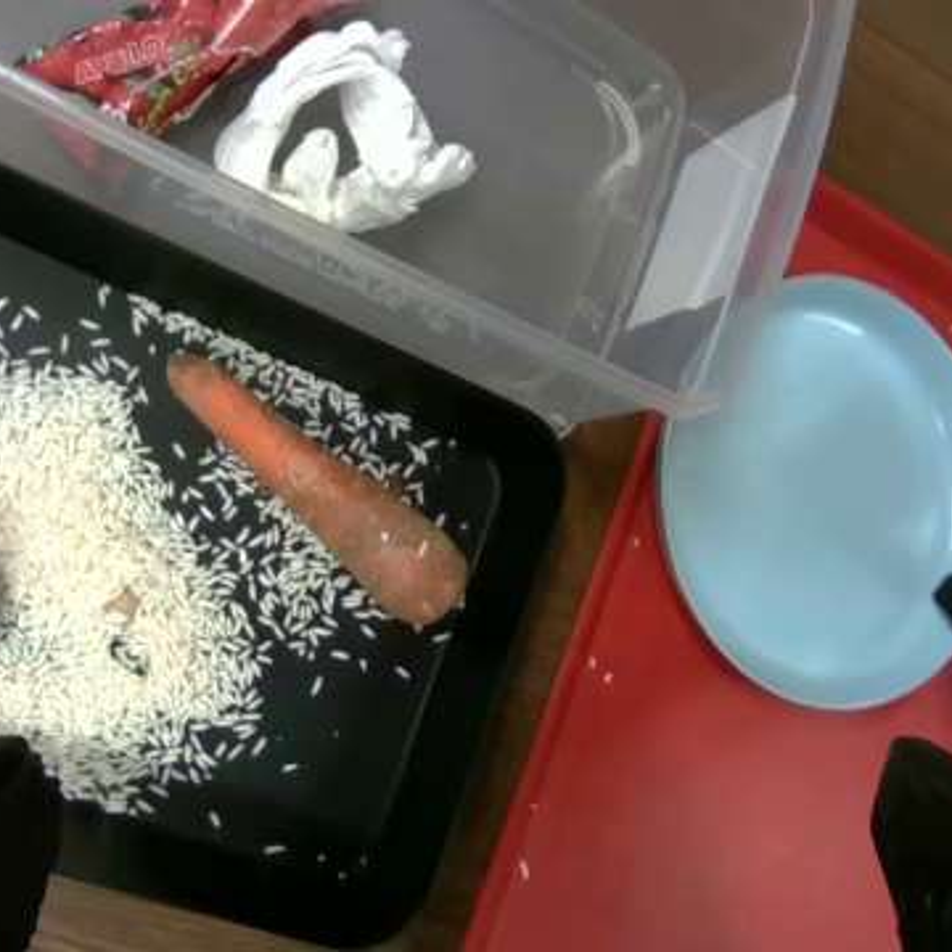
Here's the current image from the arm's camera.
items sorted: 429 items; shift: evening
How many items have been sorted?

429 items

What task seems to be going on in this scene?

Objects seem to be getting sorted or moved between the containers on a table.

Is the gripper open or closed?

Open

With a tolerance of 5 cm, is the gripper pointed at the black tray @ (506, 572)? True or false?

False

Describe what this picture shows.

A carrot and scattered white rice lie in a black tray, next to a clear plastic bin holding a crumpled white item and a red wrapper, and a red tray with a light blue plate.

